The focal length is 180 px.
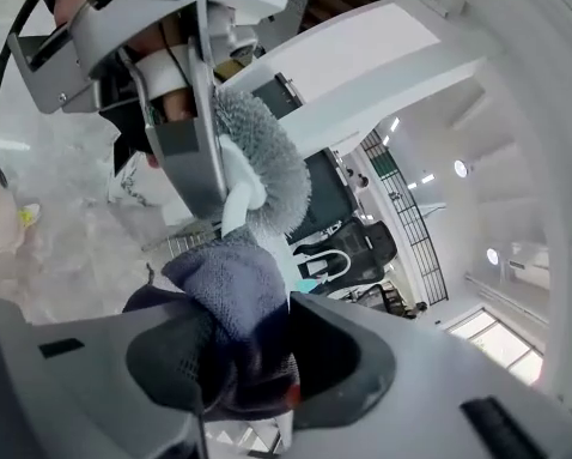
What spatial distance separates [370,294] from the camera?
5.804ft

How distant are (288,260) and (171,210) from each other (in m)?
0.984

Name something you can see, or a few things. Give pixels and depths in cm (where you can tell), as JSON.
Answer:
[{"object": "bristles", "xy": [268, 155], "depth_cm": 10.6}, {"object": "cloth", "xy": [230, 299]}]

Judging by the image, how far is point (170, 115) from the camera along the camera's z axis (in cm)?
6.5

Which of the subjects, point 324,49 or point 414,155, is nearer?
point 324,49

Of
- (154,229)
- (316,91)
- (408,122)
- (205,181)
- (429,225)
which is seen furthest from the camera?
(429,225)

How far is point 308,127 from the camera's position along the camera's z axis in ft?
2.943

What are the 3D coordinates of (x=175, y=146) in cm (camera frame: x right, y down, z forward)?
(-5.4, -4.0, 7.3)

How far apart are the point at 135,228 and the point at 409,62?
2.010 metres

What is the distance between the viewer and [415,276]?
211.13 inches

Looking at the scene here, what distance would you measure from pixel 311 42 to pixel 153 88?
1.816m

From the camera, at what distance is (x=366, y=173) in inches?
205.74

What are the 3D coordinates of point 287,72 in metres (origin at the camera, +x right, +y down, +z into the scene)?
(0.055, -1.399, 1.277)

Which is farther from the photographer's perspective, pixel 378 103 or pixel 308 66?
pixel 308 66

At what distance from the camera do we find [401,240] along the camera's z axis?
5.612 metres

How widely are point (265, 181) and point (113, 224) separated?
128.4 centimetres

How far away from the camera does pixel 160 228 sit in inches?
46.90

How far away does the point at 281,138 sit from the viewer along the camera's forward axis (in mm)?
103
